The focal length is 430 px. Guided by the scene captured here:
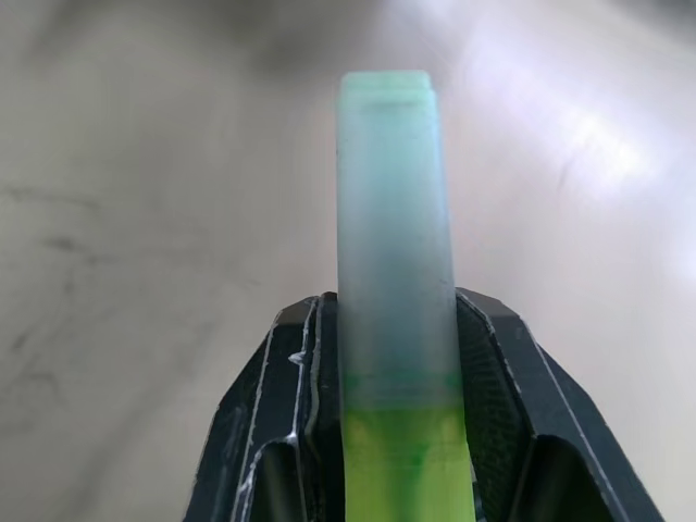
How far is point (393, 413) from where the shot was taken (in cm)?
7.7

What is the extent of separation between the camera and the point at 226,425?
0.060 metres

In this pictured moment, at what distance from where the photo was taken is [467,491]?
0.077 m

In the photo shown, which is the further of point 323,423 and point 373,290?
point 373,290

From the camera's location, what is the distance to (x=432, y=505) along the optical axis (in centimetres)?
7.7

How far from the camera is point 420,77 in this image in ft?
0.336

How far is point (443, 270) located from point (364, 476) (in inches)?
1.64

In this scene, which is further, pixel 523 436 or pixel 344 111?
pixel 344 111

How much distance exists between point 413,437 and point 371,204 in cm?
4.7

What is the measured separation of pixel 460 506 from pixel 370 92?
8.8 centimetres

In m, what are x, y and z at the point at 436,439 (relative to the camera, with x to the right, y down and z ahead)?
(0.017, 0.032, 0.076)

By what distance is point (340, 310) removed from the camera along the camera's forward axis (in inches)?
3.41

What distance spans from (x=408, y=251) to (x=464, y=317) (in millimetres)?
17

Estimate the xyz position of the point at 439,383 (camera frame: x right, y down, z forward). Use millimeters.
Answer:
(18, 22, 78)

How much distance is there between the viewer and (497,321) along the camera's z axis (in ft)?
0.248

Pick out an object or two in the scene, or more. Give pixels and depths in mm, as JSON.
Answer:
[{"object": "highlighter", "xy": [392, 240], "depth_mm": 87}]

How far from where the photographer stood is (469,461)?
7.6cm
